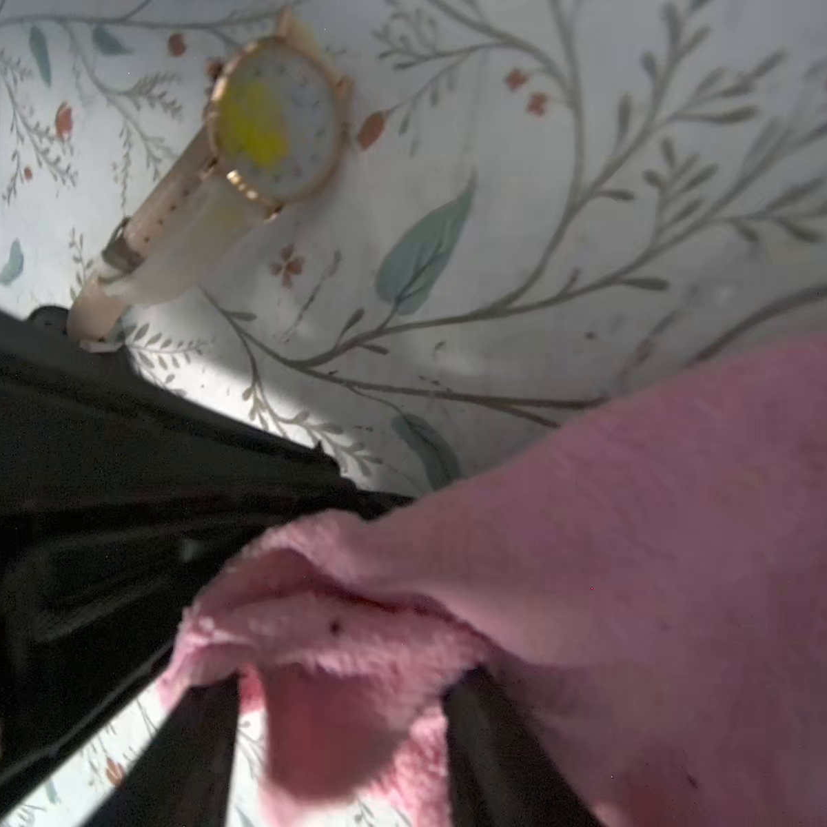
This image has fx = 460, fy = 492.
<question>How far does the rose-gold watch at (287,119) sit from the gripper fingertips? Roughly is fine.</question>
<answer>about 11 cm</answer>
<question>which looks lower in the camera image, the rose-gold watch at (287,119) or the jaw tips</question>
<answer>the jaw tips</answer>
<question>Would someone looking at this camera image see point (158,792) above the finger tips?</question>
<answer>no</answer>
